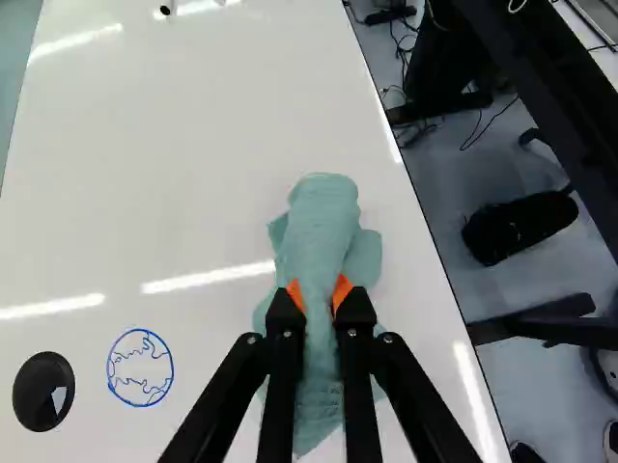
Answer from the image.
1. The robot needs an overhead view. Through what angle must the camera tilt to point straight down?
17°
